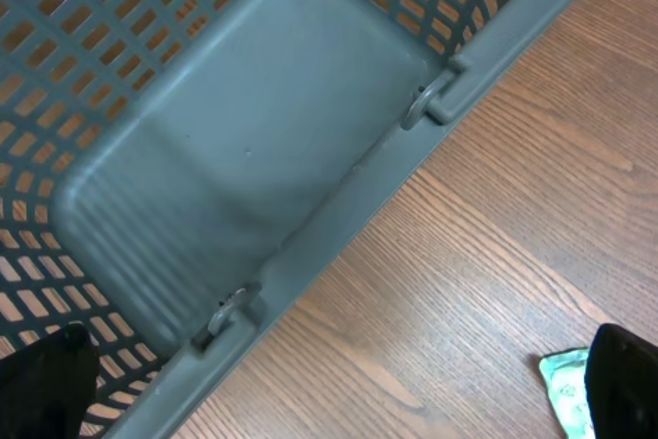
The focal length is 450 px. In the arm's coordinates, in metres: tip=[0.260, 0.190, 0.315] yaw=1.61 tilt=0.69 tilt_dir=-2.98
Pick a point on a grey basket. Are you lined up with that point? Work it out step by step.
Grey basket: pixel (165, 105)
Spot straight below the gripper: (356, 312)
Offset right in the image ≈ -0.186 m
Offset up in the image ≈ 0.198 m
Image right, in the arm's axes = (cos(yaw), sin(yaw)) = (cos(1.61), sin(1.61)) = (-0.039, 0.999)
Image up, in the arm's axes = (-sin(yaw), cos(yaw)) = (-0.999, -0.039)
Move = offset right × image right + offset up × image up = -0.186 × (-0.039, 0.999) + 0.198 × (-0.999, -0.039) = (-0.191, -0.194) m
Target = tip + move = (0.260, 0.190) + (-0.191, -0.194) = (0.069, -0.004) m
Distance to move = √((-0.191)² + (-0.194)²) = 0.272 m
Lined up (within 0.02 m)? 0.272 ≥ 0.02, so no
